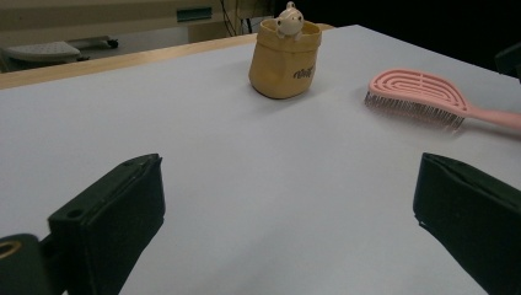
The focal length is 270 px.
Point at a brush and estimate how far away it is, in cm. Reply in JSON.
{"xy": [409, 92], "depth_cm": 32.2}
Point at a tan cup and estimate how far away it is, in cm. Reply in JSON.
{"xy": [283, 66], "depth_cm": 30.4}
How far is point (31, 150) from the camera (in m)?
0.224
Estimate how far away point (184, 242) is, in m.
0.175
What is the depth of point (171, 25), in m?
1.416
